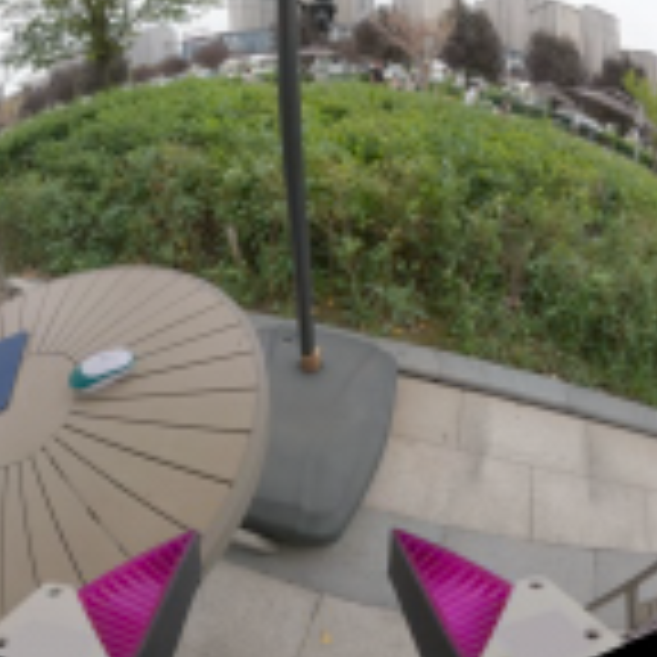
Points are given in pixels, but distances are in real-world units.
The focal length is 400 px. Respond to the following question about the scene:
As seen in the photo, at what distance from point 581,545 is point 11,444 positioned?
5.481 feet

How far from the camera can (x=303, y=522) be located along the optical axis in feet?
3.480

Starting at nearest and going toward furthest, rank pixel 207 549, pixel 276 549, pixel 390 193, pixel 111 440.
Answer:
pixel 207 549 < pixel 111 440 < pixel 276 549 < pixel 390 193

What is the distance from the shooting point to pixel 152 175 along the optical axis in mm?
1962

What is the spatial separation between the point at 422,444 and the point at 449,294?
0.696 metres

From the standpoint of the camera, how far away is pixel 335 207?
1619 mm

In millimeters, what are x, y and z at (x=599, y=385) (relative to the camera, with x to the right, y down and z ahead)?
(1358, 224, 1629)

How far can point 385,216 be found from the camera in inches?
65.78

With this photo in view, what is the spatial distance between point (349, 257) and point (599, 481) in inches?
57.07

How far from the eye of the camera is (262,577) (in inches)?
39.96

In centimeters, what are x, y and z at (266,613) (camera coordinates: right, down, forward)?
(-16.6, 81.1, 92.4)

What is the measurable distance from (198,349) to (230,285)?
4.616 feet

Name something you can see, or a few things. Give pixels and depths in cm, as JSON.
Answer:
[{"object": "round slatted table", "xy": [61, 463], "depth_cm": 39.9}, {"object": "parasol pole", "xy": [294, 152], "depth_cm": 89.8}]

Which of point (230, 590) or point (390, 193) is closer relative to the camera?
point (230, 590)

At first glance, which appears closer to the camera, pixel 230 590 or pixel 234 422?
pixel 234 422

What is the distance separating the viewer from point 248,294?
193.9 centimetres

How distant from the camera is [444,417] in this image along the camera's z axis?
4.986ft

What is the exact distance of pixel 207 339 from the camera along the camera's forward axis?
0.585 meters
